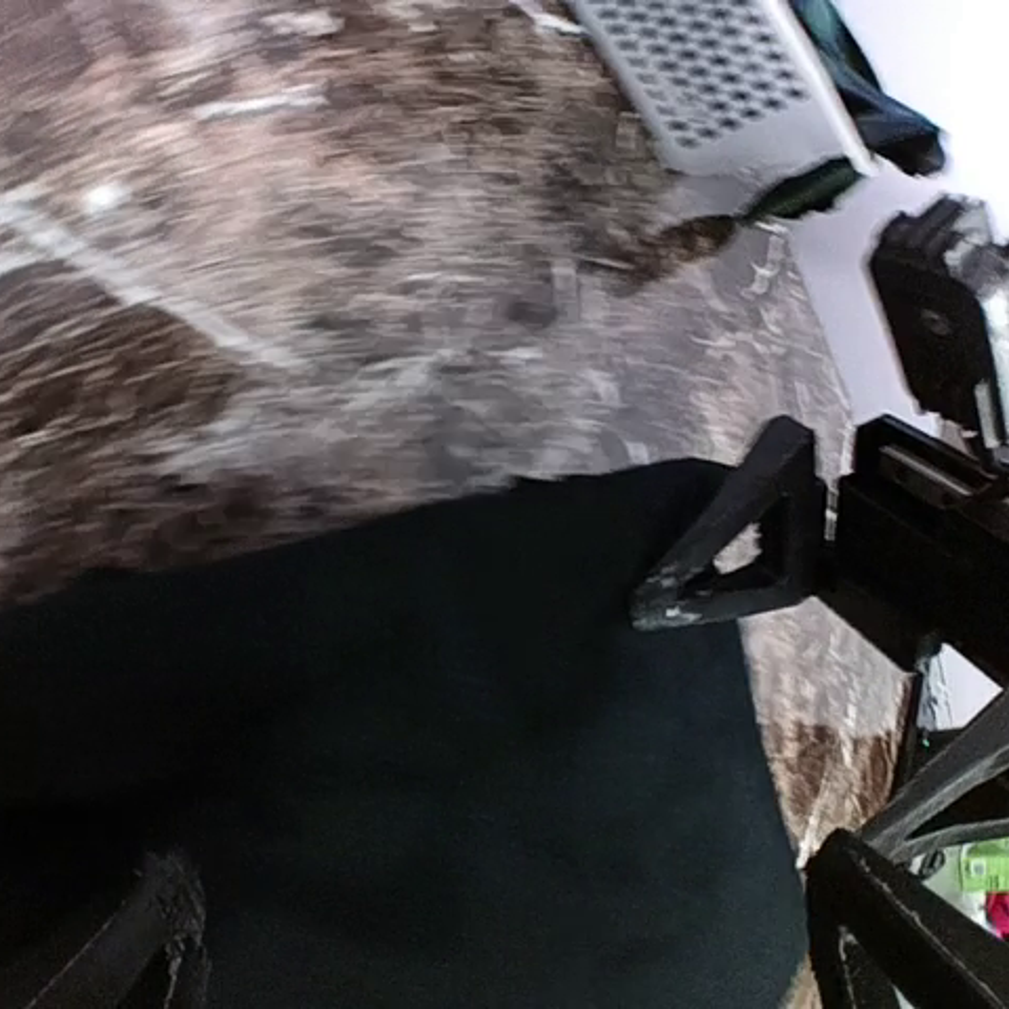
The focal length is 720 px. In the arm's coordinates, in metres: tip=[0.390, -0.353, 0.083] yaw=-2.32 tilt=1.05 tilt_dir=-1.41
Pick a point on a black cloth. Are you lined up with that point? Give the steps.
Black cloth: pixel (450, 789)
Going straight down, the gripper lands at: (298, 847)
Gap right in the picture ~ 0.041 m
Gap up in the picture ~ 0.011 m
Picture right, in the arm's axes = (cos(yaw), sin(yaw)) = (cos(-2.32), sin(-2.32)) = (-0.681, -0.732)
Picture up, in the arm's axes = (-sin(yaw), cos(yaw)) = (0.732, -0.681)
Move = gap right * picture right + gap up * picture up = 0.041 * (-0.681, -0.732) + 0.011 * (0.732, -0.681) = (-0.020, -0.038) m
Goal = tip + move = (0.390, -0.353) + (-0.020, -0.038) = (0.370, -0.391) m
Distance to move = sqrt((-0.020)**2 + (-0.038)**2) = 0.043 m
Lined up (within 0.02 m)? 0.043 >= 0.02, so no
